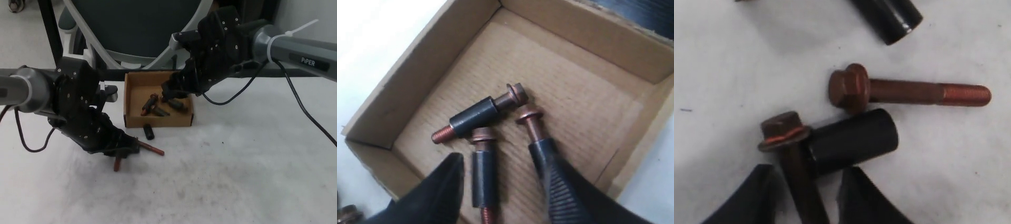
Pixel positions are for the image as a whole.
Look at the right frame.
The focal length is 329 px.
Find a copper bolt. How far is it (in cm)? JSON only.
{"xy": [791, 156], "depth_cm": 11.4}
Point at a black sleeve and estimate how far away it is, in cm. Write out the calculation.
Location: (854, 143)
Edge pixels: (807, 156), (895, 126)
Apparent size = √((895 − 807)² + (156 − 126)²) = 93 px
Physical size ≈ 3.5 cm
Distance from the camera = focal length × physical size / apparent size = 329 × 3.5 / 93 = 12.4 cm
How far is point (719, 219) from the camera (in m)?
0.079
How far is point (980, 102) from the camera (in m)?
0.141
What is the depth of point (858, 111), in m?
0.128
